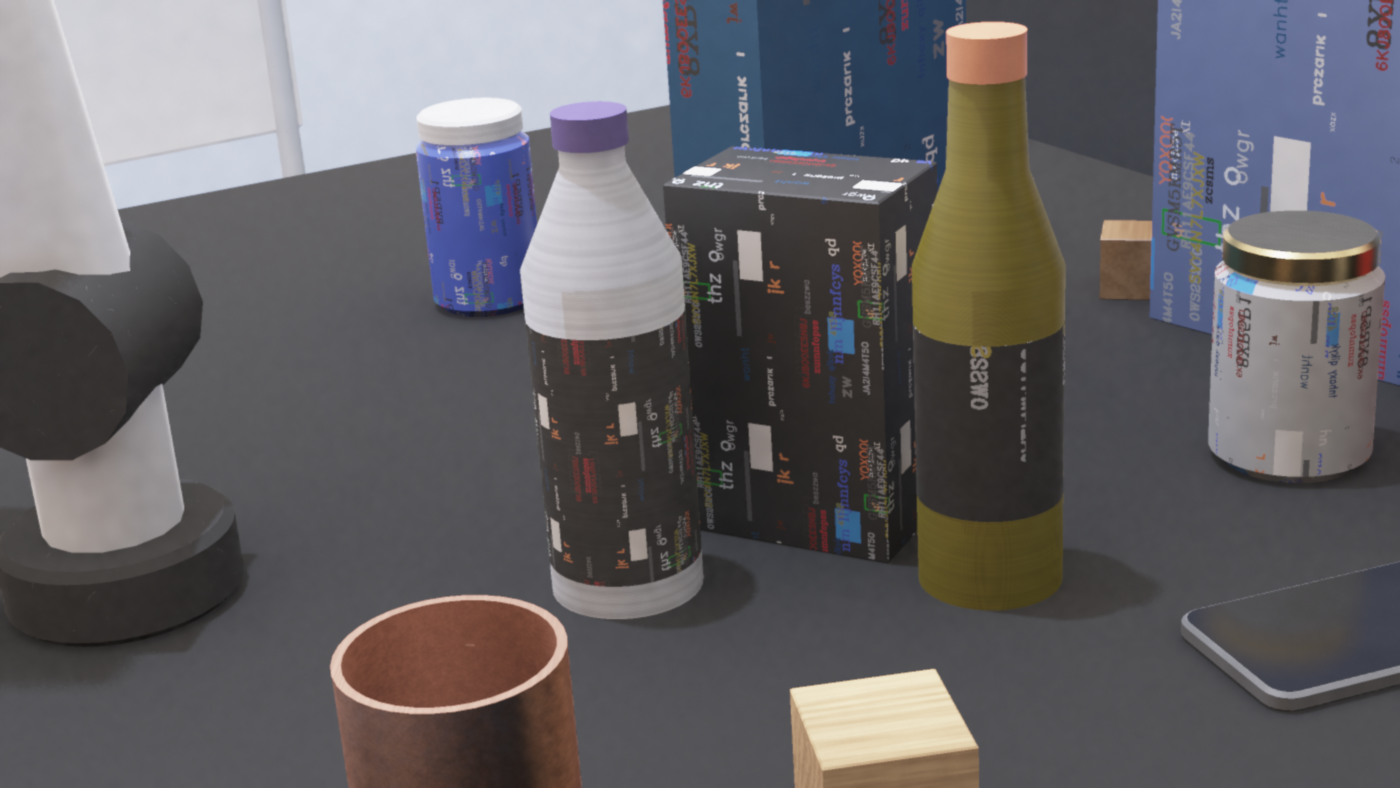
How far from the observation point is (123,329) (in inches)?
30.15

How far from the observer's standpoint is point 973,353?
0.75 m

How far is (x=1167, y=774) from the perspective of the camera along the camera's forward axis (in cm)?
67.2

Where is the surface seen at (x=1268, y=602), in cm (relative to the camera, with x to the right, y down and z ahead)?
(22.4, 8.2, 76.4)

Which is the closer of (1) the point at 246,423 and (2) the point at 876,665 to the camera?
(2) the point at 876,665

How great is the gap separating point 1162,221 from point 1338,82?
0.452 feet

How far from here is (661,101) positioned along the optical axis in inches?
177.10

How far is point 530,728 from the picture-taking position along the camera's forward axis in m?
0.56

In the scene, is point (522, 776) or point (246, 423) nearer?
point (522, 776)

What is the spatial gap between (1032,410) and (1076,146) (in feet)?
3.15

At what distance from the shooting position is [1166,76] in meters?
1.03

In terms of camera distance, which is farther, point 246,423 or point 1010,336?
point 246,423

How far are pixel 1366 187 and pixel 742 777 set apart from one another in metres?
0.48

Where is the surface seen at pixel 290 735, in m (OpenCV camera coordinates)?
(-0.155, 0.129, 0.732)

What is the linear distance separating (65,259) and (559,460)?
0.21 metres

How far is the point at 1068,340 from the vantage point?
1.07 metres

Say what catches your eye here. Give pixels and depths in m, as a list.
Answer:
- bottle [610, 381]: 0.761 m
- jar [1296, 345]: 0.851 m

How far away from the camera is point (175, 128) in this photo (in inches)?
87.82
